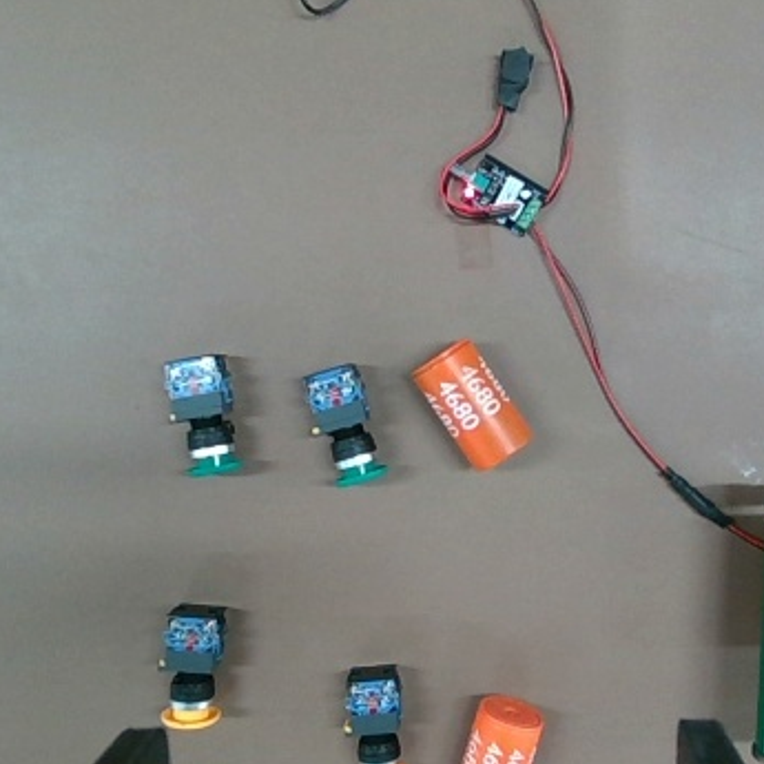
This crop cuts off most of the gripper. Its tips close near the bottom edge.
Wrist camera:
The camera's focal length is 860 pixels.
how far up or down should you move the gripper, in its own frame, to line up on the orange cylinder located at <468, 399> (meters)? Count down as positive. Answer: -0.041
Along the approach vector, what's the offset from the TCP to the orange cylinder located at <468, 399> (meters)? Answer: 0.389
